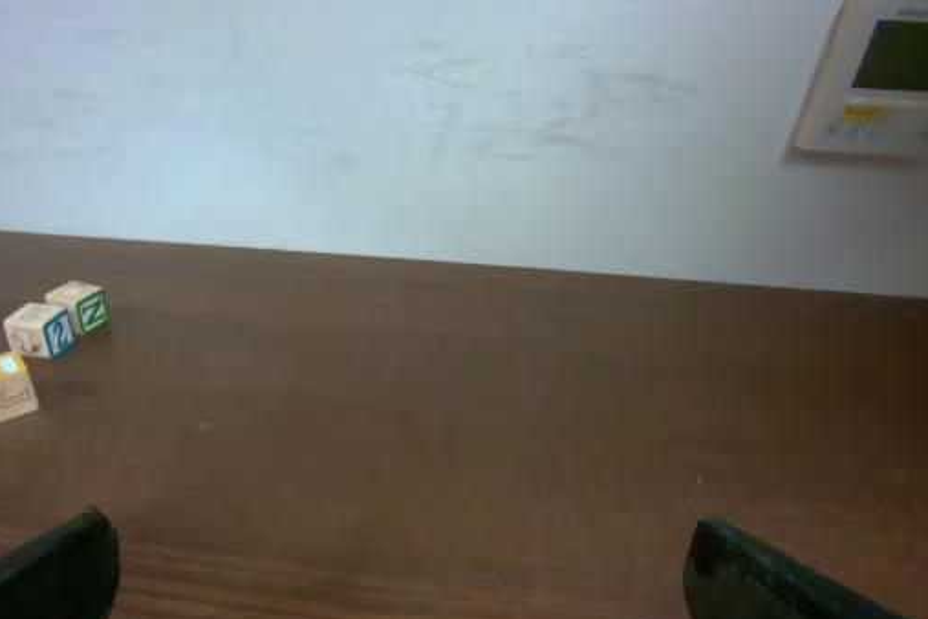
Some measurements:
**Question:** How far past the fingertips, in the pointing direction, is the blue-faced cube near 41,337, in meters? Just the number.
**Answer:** 0.305

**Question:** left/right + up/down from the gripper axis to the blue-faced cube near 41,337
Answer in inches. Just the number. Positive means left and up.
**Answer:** +10.1, -4.3

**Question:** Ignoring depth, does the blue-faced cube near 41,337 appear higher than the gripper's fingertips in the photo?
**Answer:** yes

